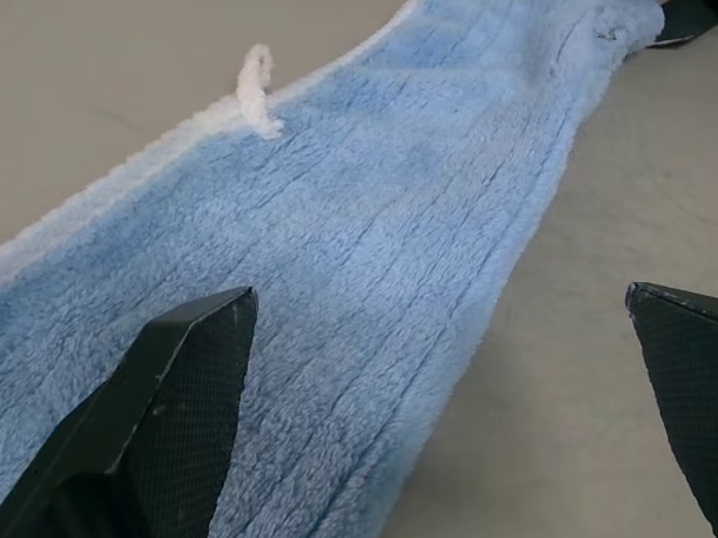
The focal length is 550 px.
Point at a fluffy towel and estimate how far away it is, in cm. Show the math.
Position in the image: (378, 224)
Edges: (109, 174), (462, 371)
Apparent span = √((462 - 109)² + (371 - 174)²) = 404 px
Physical span ≈ 11.1 cm
Depth = focal length × physical span / apparent span = 550 × 11.1 / 404 = 15.1 cm
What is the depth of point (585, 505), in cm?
13.5
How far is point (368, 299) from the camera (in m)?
0.142
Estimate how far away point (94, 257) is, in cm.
12.8
